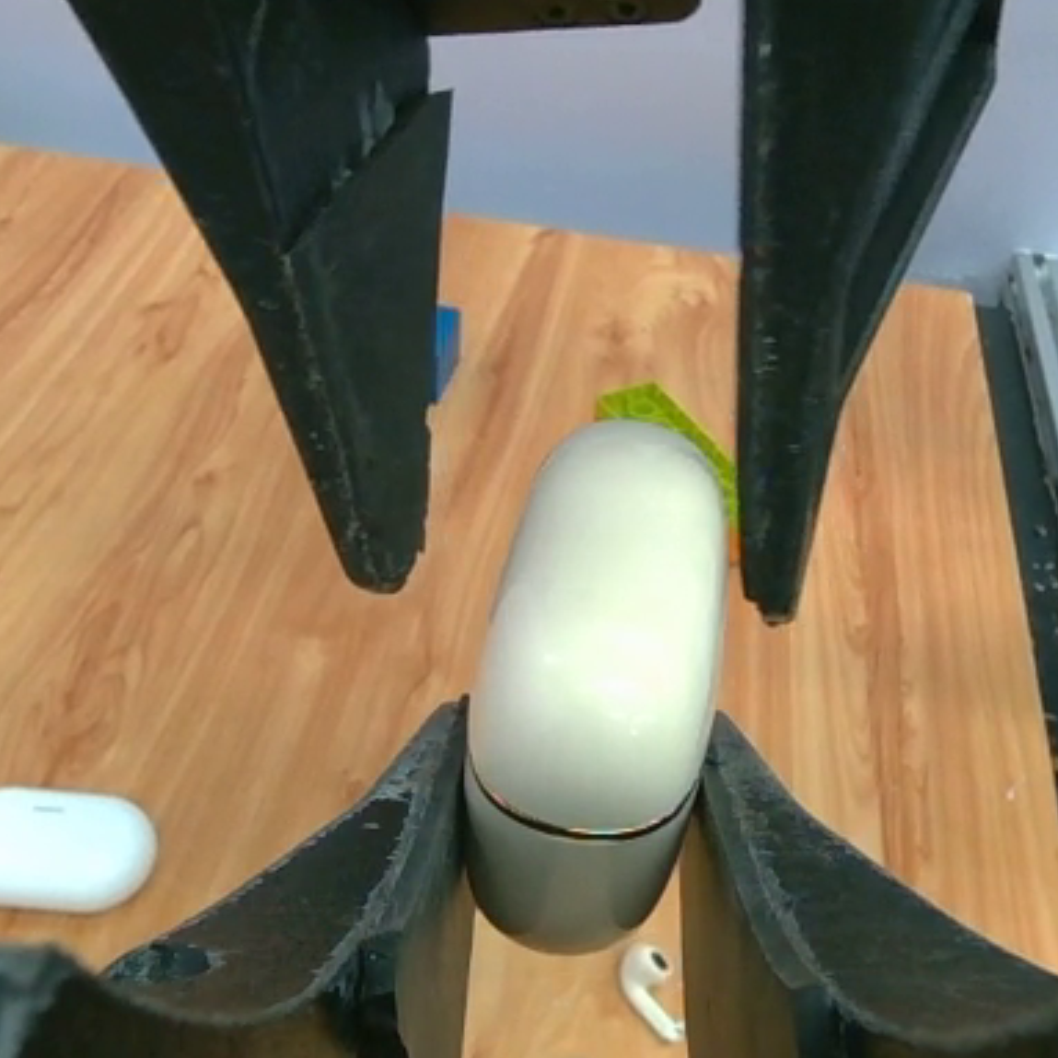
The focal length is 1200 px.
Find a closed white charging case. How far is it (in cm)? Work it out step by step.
Pixel: (592, 606)
Endpoints: (487, 640), (714, 698)
Apparent span = sqrt((714 - 487)^2 + (698 - 640)^2) = 234 px
Physical span ≈ 2.1 cm
Distance from the camera = focal length * physical span / apparent span = 1200 * 2.1 / 234 = 10.8 cm
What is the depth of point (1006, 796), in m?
0.455
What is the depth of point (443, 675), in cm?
46.9
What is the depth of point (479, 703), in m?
0.108
